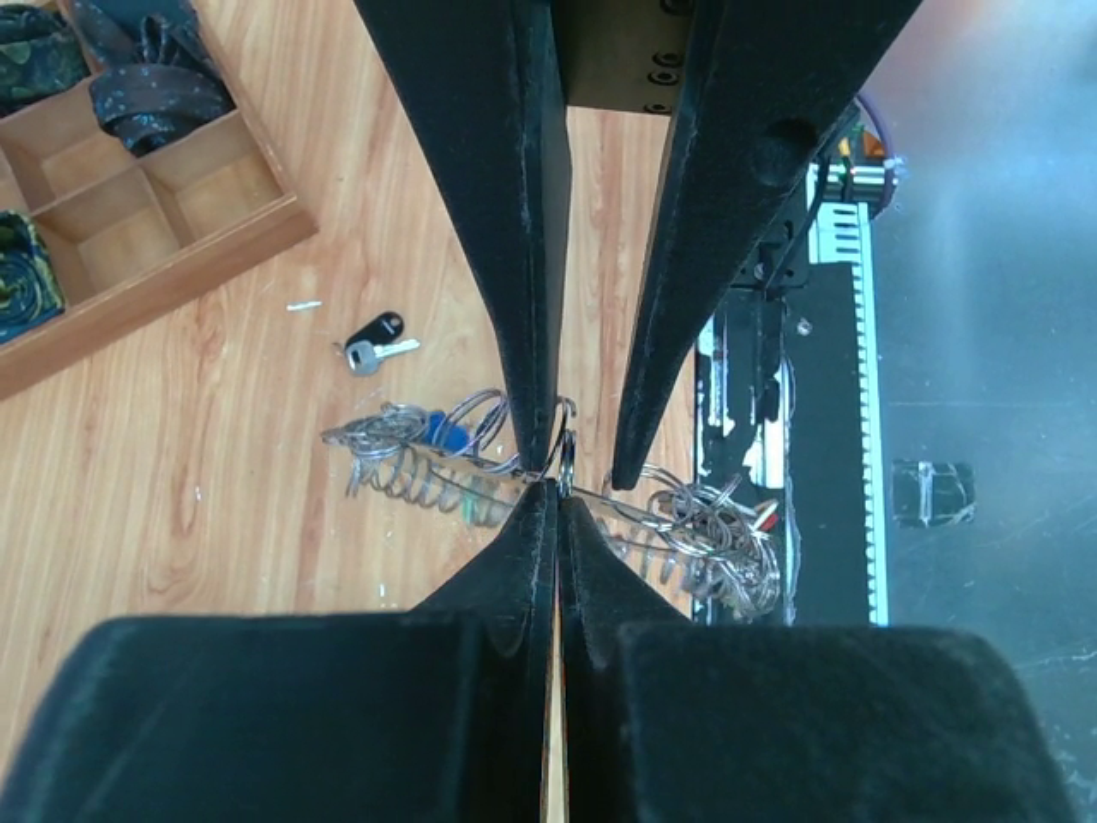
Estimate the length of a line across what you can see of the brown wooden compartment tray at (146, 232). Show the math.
Actual span ≈ 18.1 cm
Opposite edges: (45, 100), (160, 314)
Span in pixels = √((160 − 45)² + (314 − 100)²) = 243 px
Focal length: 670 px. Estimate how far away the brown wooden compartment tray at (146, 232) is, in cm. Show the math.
Distance from the camera = focal length × actual span ÷ span in pixels = 670 × 18.1 ÷ 243 = 49.9 cm
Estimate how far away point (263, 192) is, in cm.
52.1
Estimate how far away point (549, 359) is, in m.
0.121
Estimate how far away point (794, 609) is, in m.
0.446
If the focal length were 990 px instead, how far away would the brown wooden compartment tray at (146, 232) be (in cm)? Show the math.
Distance from the camera = focal length × actual span ÷ span in pixels = 990 × 18.1 ÷ 243 = 73.7 cm
